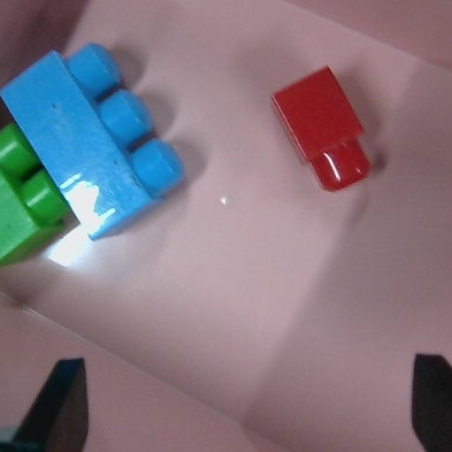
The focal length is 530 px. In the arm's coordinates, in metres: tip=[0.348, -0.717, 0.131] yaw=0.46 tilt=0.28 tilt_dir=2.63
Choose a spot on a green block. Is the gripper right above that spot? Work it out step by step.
Green block: at (1, 199)
Going straight down, the gripper lands at: (270, 309)
Offset right in the picture ≈ -0.137 m
Offset up in the picture ≈ 0.062 m
Picture right, in the arm's axes = (cos(yaw), sin(yaw)) = (cos(0.46), sin(0.46)) = (0.896, 0.444)
Picture up, in the arm's axes = (-sin(yaw), cos(yaw)) = (-0.444, 0.896)
Move = offset right × picture right + offset up × picture up = -0.137 × (0.896, 0.444) + 0.062 × (-0.444, 0.896) = (-0.150, -0.005) m
Target = tip + move = (0.348, -0.717) + (-0.150, -0.005) = (0.198, -0.722) m
Distance to move = √((-0.150)² + (-0.005)²) = 0.150 m
Lined up (within 0.02 m)? 0.150 ≥ 0.02, so no
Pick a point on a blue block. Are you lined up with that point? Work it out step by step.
Blue block: at (83, 124)
Going straight down, the gripper lands at: (270, 309)
Offset right in the picture ≈ -0.091 m
Offset up in the picture ≈ 0.099 m
Picture right, in the arm's axes = (cos(yaw), sin(yaw)) = (cos(0.46), sin(0.46)) = (0.896, 0.444)
Picture up, in the arm's axes = (-sin(yaw), cos(yaw)) = (-0.444, 0.896)
Move = offset right × picture right + offset up × picture up = -0.091 × (0.896, 0.444) + 0.099 × (-0.444, 0.896) = (-0.125, 0.048) m
Target = tip + move = (0.348, -0.717) + (-0.125, 0.048) = (0.223, -0.669) m
Distance to move = √((-0.125)² + 0.048²) = 0.134 m
Lined up (within 0.02 m)? 0.134 ≥ 0.02, so no
